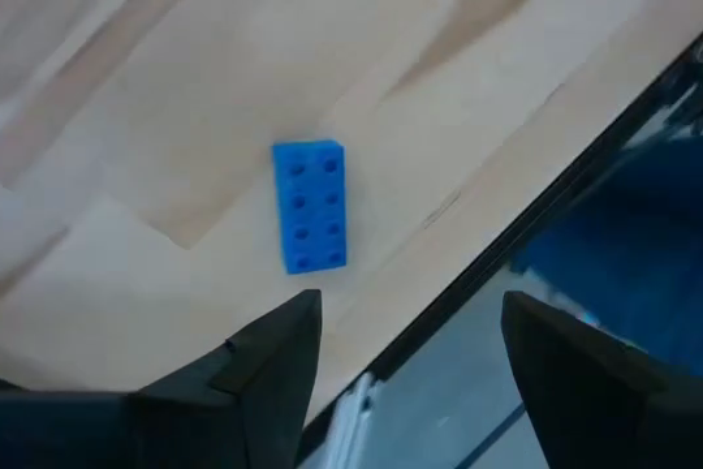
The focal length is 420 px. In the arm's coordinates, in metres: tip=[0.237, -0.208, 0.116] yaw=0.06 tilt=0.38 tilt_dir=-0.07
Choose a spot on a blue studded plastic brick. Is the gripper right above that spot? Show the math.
Blue studded plastic brick: at (309, 162)
Spot straight below the gripper: (317, 196)
Error right in the image ≈ -0.003 m
Error up in the image ≈ 0.016 m
Image right, in the arm's axes = (cos(yaw), sin(yaw)) = (cos(0.06), sin(0.06)) = (0.998, 0.060)
Image up, in the arm's axes = (-sin(yaw), cos(yaw)) = (-0.060, 0.998)
Move = error right · image right + error up · image up = -0.003 · (0.998, 0.060) + 0.016 · (-0.060, 0.998) = (-0.004, 0.016) m
Goal = tip + move = (0.237, -0.208) + (-0.004, 0.016) = (0.233, -0.192) m
Length of the move = √((-0.004)² + 0.016²) = 0.016 m
Lined up (within 0.02 m)? 0.016 < 0.02, so yes
